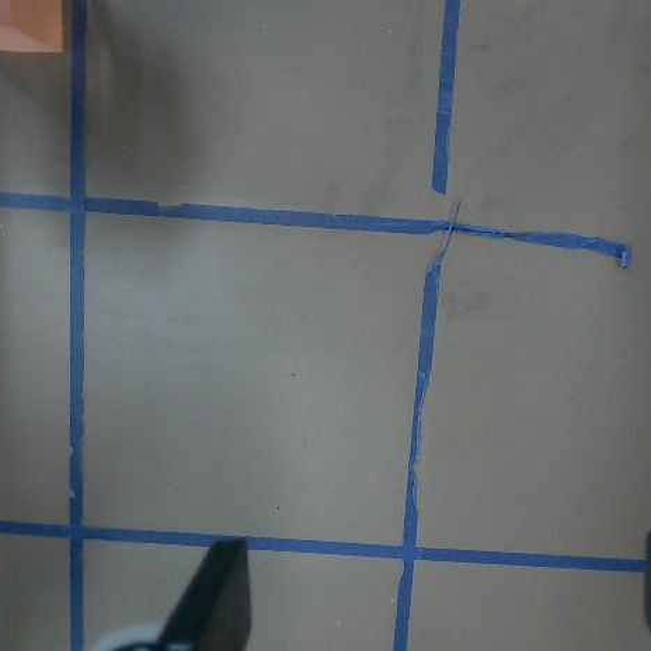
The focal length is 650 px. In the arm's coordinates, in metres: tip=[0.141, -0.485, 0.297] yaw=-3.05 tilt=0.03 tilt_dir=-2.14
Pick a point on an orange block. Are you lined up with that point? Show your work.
Orange block: pixel (21, 18)
Going straight down, the gripper lands at: (408, 364)
Gap right in the image: about -0.221 m
Gap up in the image: about 0.217 m
Image right, in the arm's axes = (cos(yaw), sin(yaw)) = (cos(-3.05), sin(-3.05)) = (-0.996, -0.091)
Image up, in the arm's axes = (-sin(yaw), cos(yaw)) = (0.091, -0.996)
Move = gap right * image right + gap up * image up = -0.221 * (-0.996, -0.091) + 0.217 * (0.091, -0.996) = (0.240, -0.196) m
Target = tip + move = (0.141, -0.485) + (0.240, -0.196) = (0.381, -0.681) m
Distance to move = sqrt(0.240^2 + (-0.196)^2) = 0.310 m
Lined up (within 0.02 m)? 0.310 >= 0.02, so no
